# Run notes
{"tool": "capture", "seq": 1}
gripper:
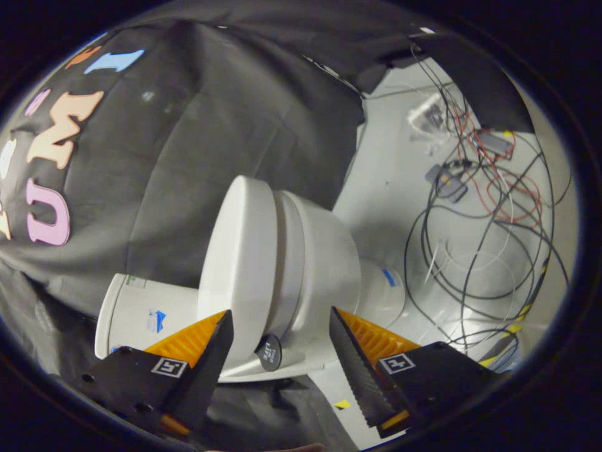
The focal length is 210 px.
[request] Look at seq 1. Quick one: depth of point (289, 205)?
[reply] 22.3 cm
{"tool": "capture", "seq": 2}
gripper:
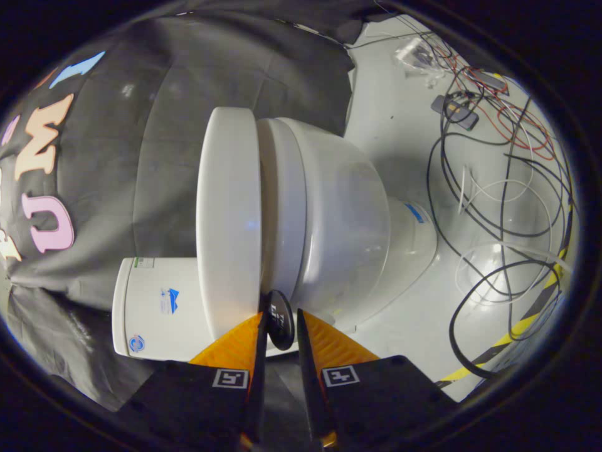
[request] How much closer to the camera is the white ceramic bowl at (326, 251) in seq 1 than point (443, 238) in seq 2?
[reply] 9.9 cm
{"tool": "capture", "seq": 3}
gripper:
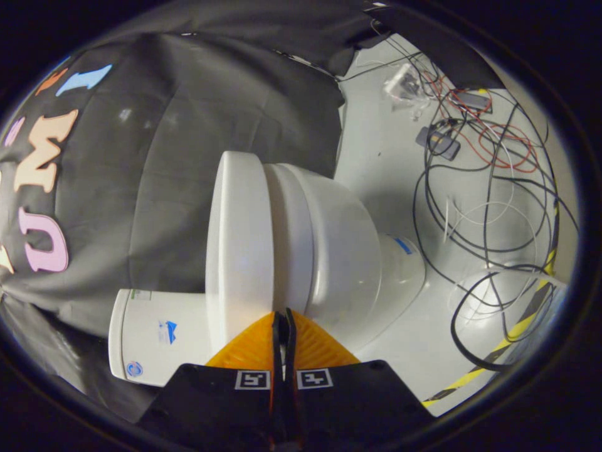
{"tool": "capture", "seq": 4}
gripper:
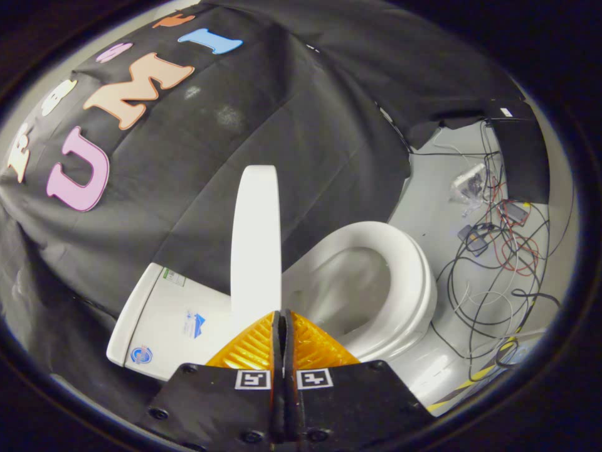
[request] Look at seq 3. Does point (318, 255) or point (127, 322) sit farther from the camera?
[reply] Point (127, 322)
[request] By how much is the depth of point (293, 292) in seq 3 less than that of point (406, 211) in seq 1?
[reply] 32.1 cm
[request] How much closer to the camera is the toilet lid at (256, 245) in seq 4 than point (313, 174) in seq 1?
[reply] 59.5 cm
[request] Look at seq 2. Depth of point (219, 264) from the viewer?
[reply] 10.4 cm
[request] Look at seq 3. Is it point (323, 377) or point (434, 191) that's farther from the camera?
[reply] Point (434, 191)
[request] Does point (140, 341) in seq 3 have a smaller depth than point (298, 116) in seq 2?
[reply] Yes
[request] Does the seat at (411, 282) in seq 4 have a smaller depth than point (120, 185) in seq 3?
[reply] Yes
